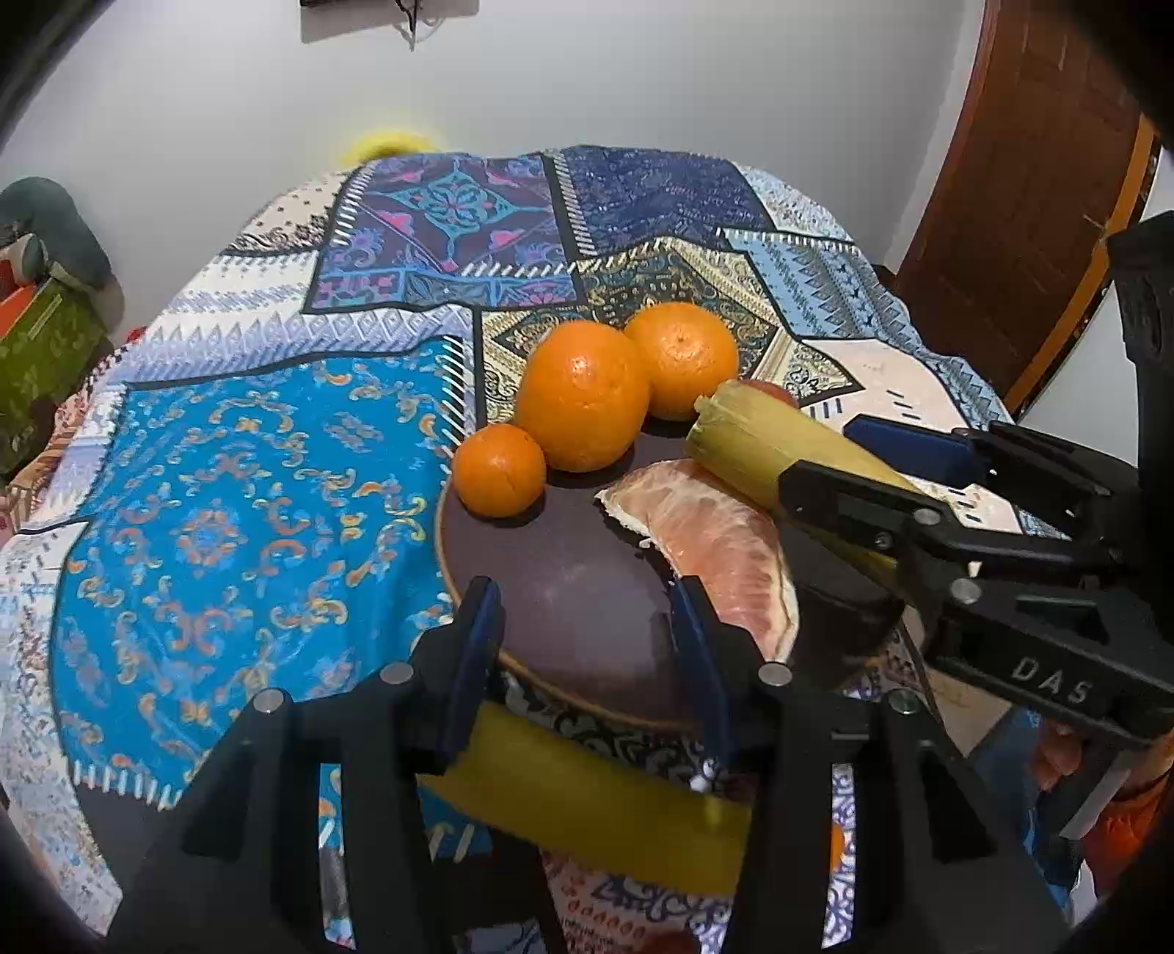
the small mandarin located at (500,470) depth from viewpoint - 6.5 inches
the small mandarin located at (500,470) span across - 1.4 inches
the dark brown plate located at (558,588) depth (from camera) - 6.1 inches
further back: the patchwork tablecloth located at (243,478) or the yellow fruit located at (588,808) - the patchwork tablecloth
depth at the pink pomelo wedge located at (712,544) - 5.8 inches
